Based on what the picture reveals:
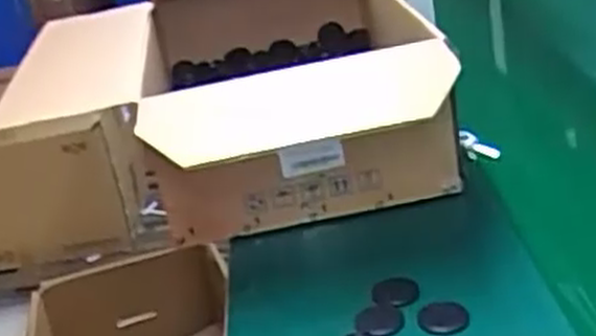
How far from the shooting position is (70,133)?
2.366m

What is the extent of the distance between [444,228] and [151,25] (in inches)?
30.29

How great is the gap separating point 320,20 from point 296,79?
53.8 centimetres

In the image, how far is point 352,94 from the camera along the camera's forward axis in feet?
3.503

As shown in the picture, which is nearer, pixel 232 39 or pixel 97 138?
pixel 232 39

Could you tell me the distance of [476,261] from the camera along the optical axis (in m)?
0.956

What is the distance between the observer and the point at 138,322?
192.1 cm

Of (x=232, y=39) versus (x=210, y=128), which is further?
(x=232, y=39)

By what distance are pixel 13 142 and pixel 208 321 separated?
948 millimetres

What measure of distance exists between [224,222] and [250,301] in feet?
0.528

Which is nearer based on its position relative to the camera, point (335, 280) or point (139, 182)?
point (335, 280)

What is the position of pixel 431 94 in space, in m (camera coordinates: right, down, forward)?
(0.165, -0.091, 1.055)

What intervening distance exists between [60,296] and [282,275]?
1.032 metres

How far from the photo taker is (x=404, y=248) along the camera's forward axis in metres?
1.045

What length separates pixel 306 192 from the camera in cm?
110.9

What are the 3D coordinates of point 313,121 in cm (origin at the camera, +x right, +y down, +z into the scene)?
(2.0, -6.1, 112.5)

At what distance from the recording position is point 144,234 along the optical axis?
2.612m

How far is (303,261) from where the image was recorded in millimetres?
1047

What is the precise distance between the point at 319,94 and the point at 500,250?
0.983 feet

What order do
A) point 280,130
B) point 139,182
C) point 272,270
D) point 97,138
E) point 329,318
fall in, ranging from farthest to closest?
point 139,182, point 97,138, point 280,130, point 272,270, point 329,318

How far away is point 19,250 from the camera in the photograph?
2601 mm

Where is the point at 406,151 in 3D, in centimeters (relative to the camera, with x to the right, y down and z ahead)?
(13.5, -2.1, 106.7)

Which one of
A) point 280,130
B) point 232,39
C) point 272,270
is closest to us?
point 272,270
